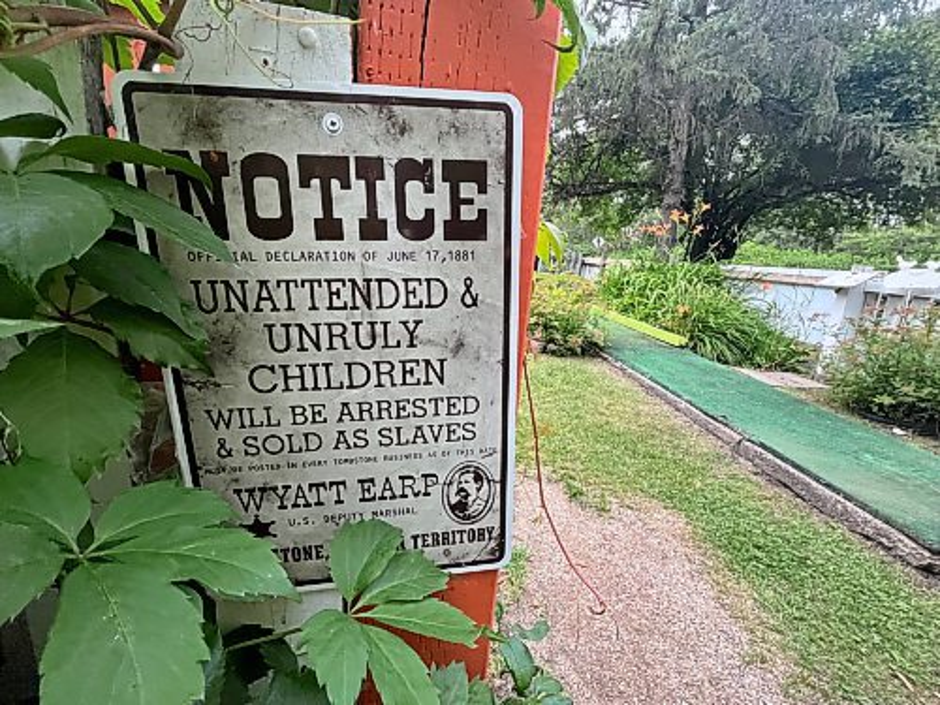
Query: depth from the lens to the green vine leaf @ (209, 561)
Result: The green vine leaf @ (209, 561) sits about 46 cm away.
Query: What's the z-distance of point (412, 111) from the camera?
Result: It's 57 cm away.
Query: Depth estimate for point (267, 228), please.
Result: It's roughly 57 cm from the lens.
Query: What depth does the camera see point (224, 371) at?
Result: That's 59 cm.
